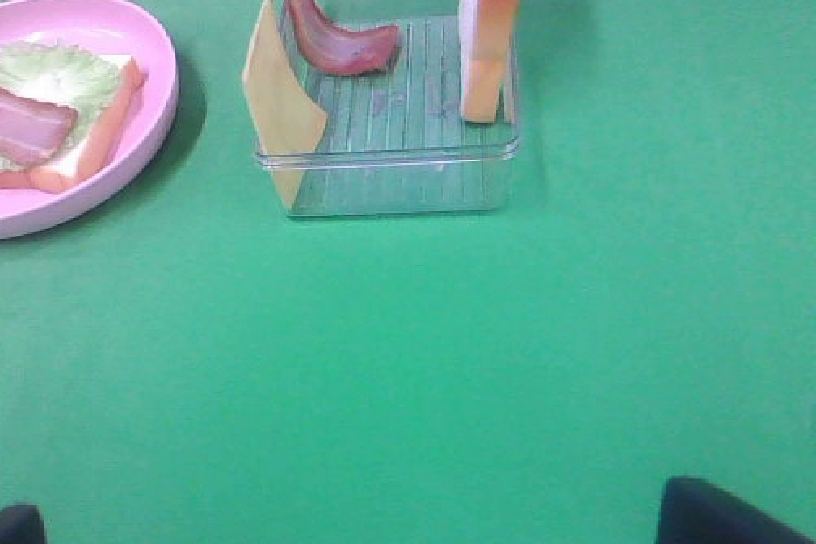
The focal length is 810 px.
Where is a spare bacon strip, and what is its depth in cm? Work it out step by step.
Location: (343, 42)
Opposite edges: (289, 14), (390, 64)
Apparent span = sqrt((390 - 289)^2 + (64 - 14)^2) = 113 px
Actual span: about 6.9 cm
Distance from the camera = focal length * actual span / apparent span = 810 * 6.9 / 113 = 49.5 cm
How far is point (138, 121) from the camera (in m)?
0.501
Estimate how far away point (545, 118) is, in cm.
46.7
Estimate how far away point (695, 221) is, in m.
0.412
